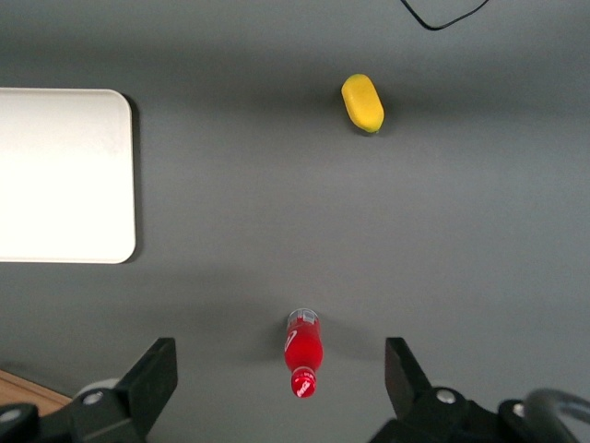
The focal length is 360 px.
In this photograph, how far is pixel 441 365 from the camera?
584mm

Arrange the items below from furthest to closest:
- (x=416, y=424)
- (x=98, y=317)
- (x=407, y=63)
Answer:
(x=98, y=317) > (x=407, y=63) > (x=416, y=424)

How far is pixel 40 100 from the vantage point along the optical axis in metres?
0.538

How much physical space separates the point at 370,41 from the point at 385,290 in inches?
15.19

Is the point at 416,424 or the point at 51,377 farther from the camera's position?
the point at 51,377

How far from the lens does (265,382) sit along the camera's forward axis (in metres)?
0.587

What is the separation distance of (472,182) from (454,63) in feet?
0.602

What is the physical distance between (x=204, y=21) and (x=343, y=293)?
46.8cm

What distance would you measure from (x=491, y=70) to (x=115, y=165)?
23.47 inches

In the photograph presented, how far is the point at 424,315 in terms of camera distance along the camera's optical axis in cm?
57.5

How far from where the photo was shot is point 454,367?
1.918 ft

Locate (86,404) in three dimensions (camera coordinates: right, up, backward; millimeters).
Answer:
(-58, -50, -96)

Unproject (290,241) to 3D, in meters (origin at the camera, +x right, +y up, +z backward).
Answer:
(-0.014, -0.031, -0.563)

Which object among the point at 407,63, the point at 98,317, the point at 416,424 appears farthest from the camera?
the point at 98,317

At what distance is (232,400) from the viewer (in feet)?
1.935

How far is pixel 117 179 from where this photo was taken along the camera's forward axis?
1.805 feet

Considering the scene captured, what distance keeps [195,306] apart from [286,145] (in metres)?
0.296

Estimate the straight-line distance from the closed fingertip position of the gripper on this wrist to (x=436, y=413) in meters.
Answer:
0.080

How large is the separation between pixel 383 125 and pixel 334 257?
0.219 m

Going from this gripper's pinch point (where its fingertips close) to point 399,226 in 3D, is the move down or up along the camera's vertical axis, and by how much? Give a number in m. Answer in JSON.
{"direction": "up", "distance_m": 0.046}

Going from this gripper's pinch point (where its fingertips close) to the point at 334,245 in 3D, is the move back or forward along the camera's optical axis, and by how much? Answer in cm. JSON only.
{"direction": "forward", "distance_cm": 40.8}

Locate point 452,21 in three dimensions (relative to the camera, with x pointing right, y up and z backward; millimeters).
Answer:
(230, 301, -530)

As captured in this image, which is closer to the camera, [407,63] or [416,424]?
[416,424]

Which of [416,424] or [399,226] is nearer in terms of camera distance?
[416,424]

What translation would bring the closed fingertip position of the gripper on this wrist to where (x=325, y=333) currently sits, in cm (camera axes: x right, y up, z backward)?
(5.3, -12.9, -42.3)

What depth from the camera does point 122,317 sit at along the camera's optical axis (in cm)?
57.5

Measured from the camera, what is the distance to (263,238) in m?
0.562
